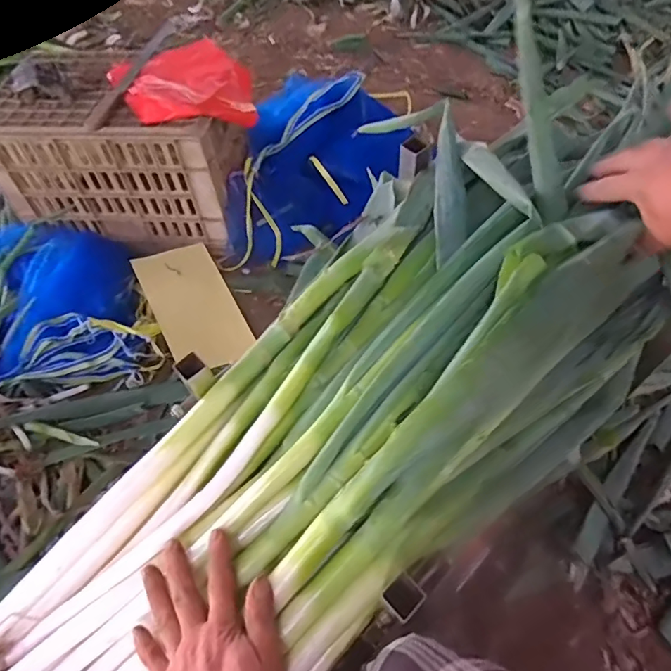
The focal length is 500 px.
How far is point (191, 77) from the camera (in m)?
0.99
